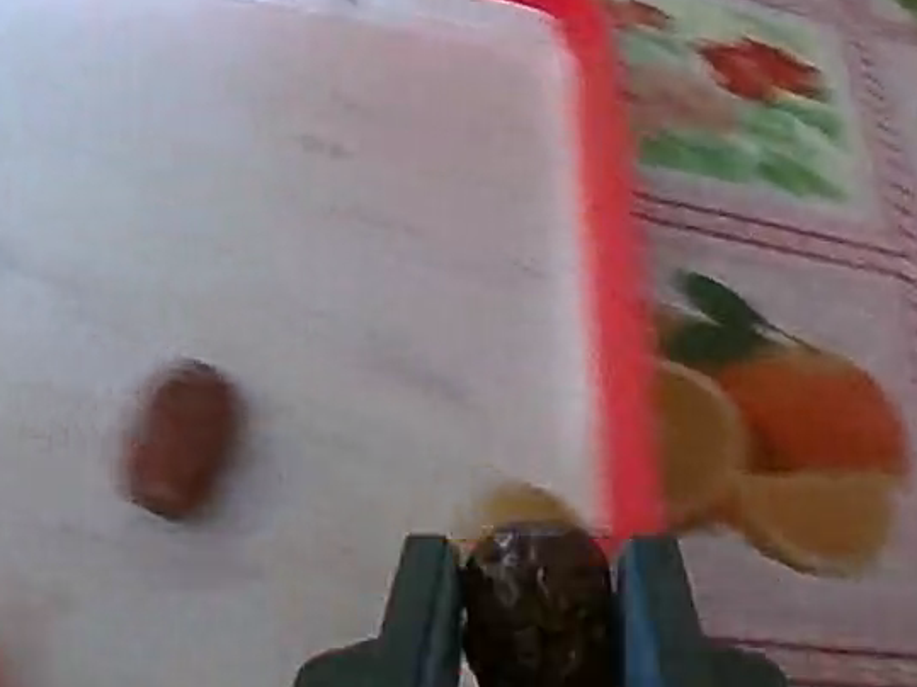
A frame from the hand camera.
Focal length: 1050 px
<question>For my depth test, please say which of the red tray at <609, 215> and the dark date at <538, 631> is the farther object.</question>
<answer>Of the pair the red tray at <609, 215> and the dark date at <538, 631>, the one farther out is the red tray.</answer>
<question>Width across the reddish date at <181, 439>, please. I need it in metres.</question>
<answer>The true width of the reddish date at <181, 439> is 0.021 metres.</answer>
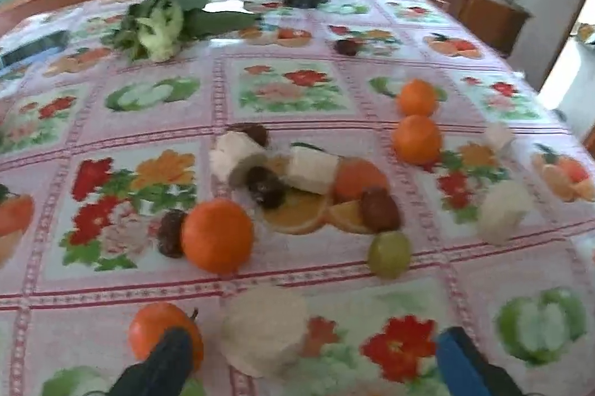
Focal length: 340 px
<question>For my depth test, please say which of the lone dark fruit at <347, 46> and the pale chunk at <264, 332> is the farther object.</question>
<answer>Of the pair the lone dark fruit at <347, 46> and the pale chunk at <264, 332>, the one farther out is the lone dark fruit.</answer>
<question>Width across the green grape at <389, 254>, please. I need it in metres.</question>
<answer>The true width of the green grape at <389, 254> is 0.023 metres.</answer>
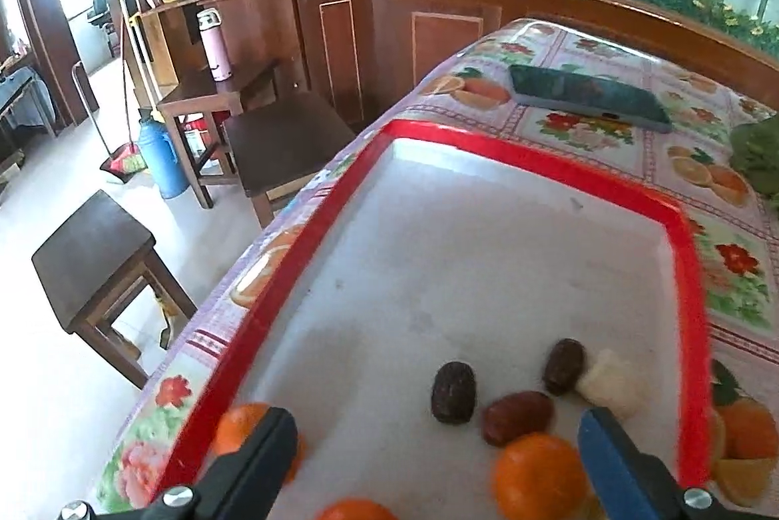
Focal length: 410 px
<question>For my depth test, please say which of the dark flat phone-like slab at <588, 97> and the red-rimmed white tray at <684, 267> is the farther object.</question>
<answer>Of the pair the dark flat phone-like slab at <588, 97> and the red-rimmed white tray at <684, 267>, the one farther out is the dark flat phone-like slab.</answer>
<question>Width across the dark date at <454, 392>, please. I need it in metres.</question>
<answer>The true width of the dark date at <454, 392> is 0.019 metres.</answer>
